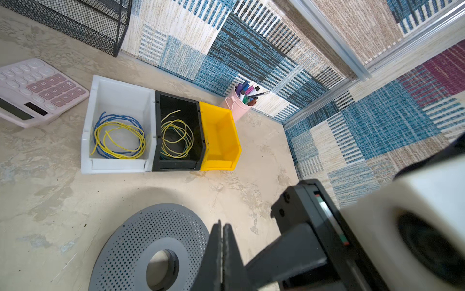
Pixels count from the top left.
Should someone who says the grey perforated spool appears left of the gripper in the wrist camera view be corrected?
no
To close the sideways distance to the grey perforated spool, should the arm shift left or right as seen by the wrist camera?
left
